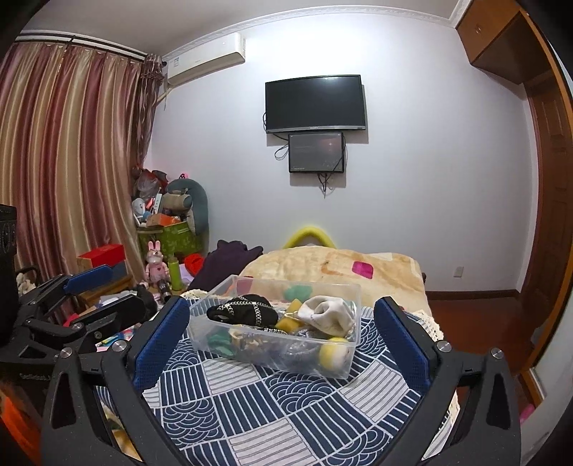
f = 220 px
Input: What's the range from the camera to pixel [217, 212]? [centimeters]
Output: 189.3
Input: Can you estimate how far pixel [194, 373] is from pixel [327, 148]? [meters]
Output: 1.487
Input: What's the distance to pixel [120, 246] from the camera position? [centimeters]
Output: 101.5
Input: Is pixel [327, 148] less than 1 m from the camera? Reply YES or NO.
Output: NO
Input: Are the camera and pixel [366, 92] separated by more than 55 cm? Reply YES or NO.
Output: YES
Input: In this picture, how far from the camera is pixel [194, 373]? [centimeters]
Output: 27.1
